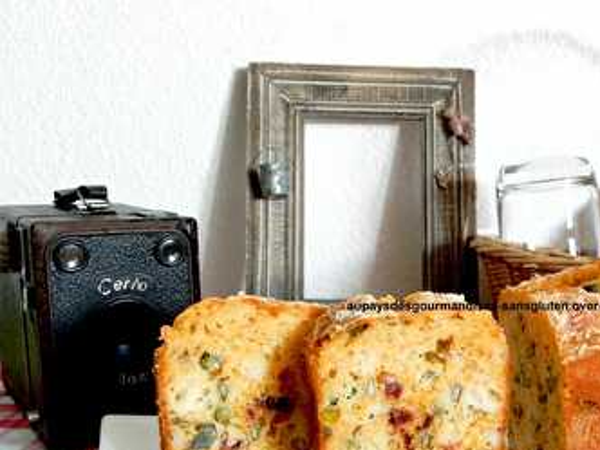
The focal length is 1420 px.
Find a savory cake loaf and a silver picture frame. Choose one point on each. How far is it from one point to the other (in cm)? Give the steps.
Savory cake loaf: pixel (409, 403), depth ≈ 61.5 cm
Silver picture frame: pixel (355, 103), depth ≈ 82.2 cm
Gap in the image plane ≈ 16.9 cm
Depth gap = 82.2 − 61.5 = 20.7 cm
Total distance = √(gap in the image plane² + depth gap²) = √(16.9² + 20.7²) = 26.7 cm
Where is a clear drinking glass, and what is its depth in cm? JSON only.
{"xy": [550, 205], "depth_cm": 82.4}
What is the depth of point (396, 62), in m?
0.846
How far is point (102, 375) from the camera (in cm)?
67.7
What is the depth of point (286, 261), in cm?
81.2
